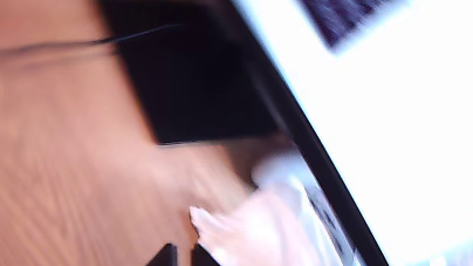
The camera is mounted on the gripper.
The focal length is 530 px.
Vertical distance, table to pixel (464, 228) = 6.8 inches
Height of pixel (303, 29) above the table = 6.2 inches
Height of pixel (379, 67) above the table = 7.4 inches
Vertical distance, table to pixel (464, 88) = 8.7 inches
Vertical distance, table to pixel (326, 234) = 2.5 inches
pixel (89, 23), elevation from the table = 0.0 inches
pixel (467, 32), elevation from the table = 9.5 inches
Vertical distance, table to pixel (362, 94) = 6.6 inches
